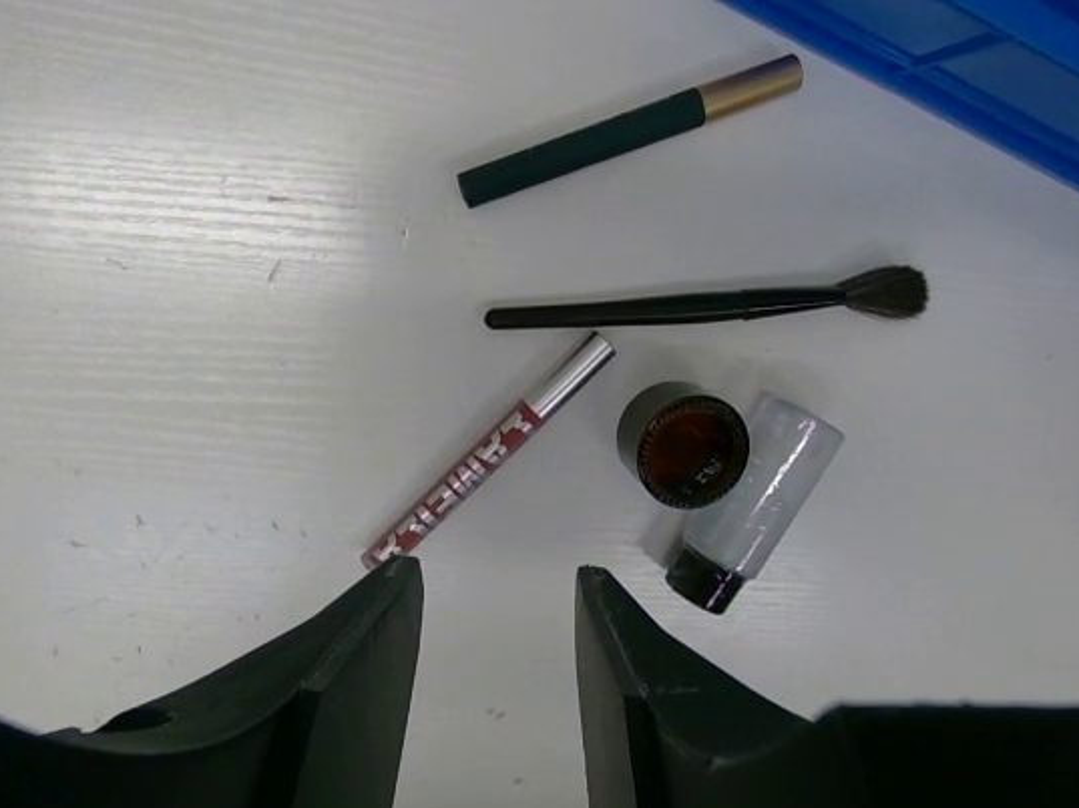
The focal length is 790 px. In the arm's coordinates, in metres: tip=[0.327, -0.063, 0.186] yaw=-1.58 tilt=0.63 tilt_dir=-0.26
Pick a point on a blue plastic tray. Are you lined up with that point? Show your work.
Blue plastic tray: at (1053, 79)
Going straight down, the gripper lands at: (433, 413)
Offset right in the picture ≈ 0.194 m
Offset up in the picture ≈ 0.117 m
Picture right, in the arm's axes = (cos(yaw), sin(yaw)) = (cos(-1.58), sin(-1.58)) = (-0.009, -1.000)
Picture up, in the arm's axes = (-sin(yaw), cos(yaw)) = (1.000, -0.009)
Move = offset right × picture right + offset up × picture up = 0.194 × (-0.009, -1.000) + 0.117 × (1.000, -0.009) = (0.115, -0.195) m
New position = tip + move = (0.327, -0.063) + (0.115, -0.195) = (0.442, -0.258) m
Distance to move = √(0.115² + (-0.195)²) = 0.226 m
Lined up (within 0.02 m)? 0.226 ≥ 0.02, so no
